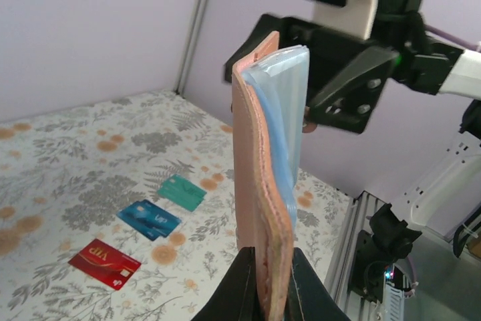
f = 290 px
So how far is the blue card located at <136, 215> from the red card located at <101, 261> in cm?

About 10.4 cm.

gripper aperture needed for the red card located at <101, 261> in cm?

About 4.9 cm.

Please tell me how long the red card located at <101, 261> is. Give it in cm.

About 8.4 cm.

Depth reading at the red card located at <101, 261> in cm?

About 42.8 cm.

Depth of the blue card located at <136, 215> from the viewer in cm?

About 51.7 cm.

